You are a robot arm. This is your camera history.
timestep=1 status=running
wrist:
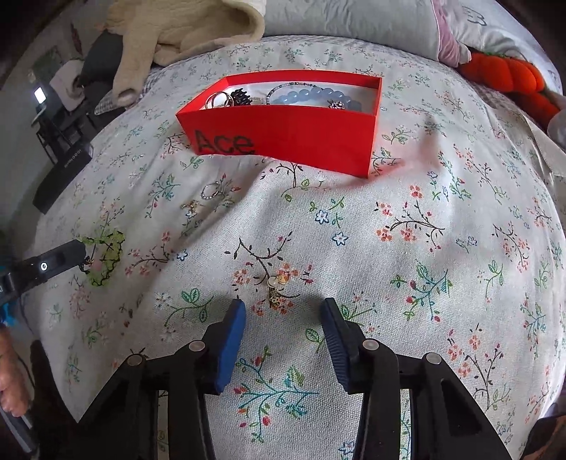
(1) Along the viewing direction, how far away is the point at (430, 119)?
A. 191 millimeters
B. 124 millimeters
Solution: A
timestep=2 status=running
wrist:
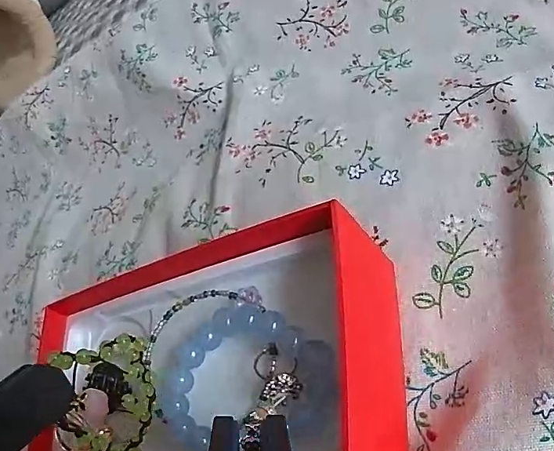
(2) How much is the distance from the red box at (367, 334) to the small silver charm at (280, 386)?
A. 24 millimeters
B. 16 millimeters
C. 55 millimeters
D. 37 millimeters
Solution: D
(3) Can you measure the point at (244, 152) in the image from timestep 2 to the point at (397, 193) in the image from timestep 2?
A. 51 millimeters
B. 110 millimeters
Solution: B
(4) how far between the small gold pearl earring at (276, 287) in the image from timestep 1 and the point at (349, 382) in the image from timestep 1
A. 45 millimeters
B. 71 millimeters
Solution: B
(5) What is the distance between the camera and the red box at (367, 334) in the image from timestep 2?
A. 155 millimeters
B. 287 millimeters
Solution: A
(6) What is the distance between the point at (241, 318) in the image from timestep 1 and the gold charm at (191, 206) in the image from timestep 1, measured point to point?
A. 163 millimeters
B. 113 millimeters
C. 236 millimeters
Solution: B
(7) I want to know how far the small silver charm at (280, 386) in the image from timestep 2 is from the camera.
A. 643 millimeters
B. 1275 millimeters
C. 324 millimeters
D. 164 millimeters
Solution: D
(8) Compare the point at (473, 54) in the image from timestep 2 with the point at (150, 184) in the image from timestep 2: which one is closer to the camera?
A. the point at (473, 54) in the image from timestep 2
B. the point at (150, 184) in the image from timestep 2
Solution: A
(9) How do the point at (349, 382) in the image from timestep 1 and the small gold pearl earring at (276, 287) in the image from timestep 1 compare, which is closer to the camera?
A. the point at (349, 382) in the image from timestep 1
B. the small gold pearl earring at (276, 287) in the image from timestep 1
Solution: A
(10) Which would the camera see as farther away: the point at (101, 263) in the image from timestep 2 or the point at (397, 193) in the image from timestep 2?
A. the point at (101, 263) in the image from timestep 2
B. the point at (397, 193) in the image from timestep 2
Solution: A
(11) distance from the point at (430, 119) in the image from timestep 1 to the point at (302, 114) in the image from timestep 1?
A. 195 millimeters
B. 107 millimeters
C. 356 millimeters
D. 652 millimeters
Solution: A
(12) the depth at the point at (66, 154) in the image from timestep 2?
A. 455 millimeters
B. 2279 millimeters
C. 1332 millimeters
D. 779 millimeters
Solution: A
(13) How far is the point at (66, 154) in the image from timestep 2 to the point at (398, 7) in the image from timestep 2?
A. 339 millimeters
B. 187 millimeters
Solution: A
